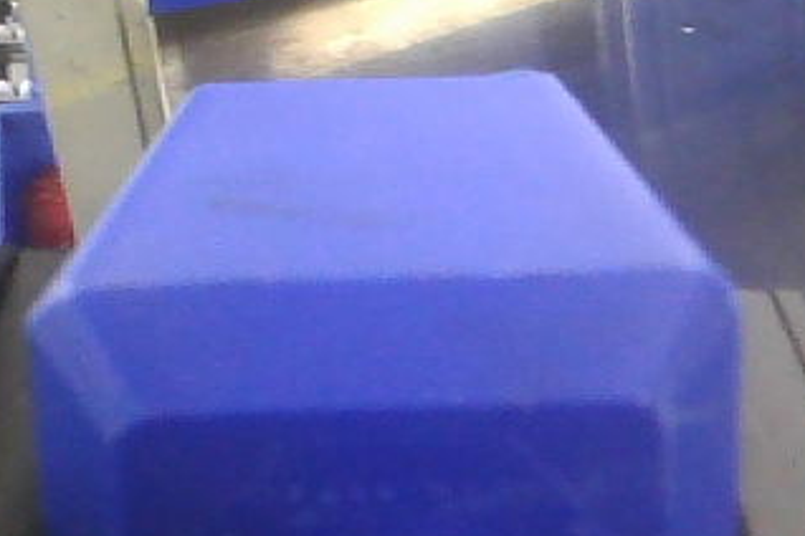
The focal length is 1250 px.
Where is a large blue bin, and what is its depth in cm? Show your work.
Position in the image: (388, 372)
Edges: (39, 412), (735, 412)
Size in pixels = 735 − 39 = 696 px
Real size ≈ 4.0 cm
Depth = focal length × real size / size in pixels = 1250 × 4.0 / 696 = 7.2 cm
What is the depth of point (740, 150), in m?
0.52
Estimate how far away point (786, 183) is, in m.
0.50
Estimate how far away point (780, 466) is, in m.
0.09
